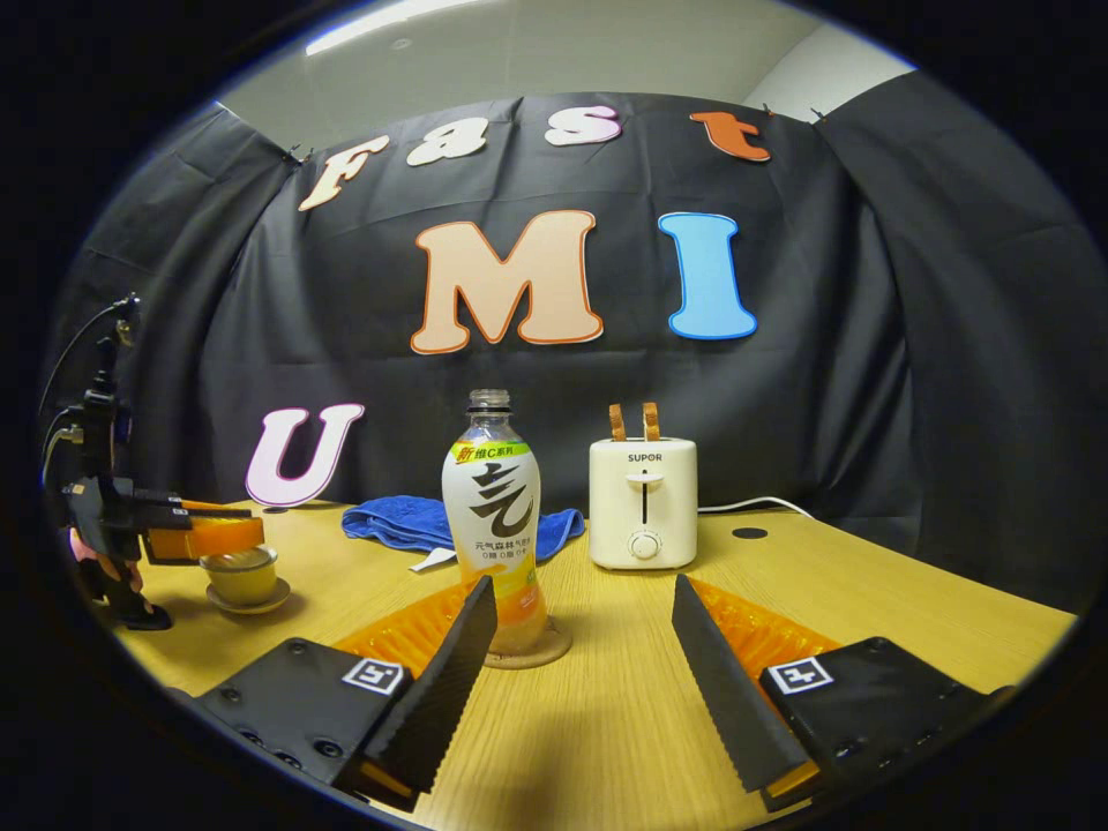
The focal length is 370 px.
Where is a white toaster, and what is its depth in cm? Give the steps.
Location: (644, 471)
Endpoints: (589, 503), (696, 503)
Apparent size = 696 - 589 = 107 px
Actual size: about 13.0 cm
Depth = focal length * actual size / apparent size = 370 * 13.0 / 107 = 45.0 cm
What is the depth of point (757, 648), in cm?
8.7
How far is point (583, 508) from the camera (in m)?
0.72
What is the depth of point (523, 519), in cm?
22.9
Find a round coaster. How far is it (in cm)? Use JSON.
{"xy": [552, 644], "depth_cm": 25.4}
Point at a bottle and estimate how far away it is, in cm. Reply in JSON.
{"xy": [491, 471], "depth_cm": 22.0}
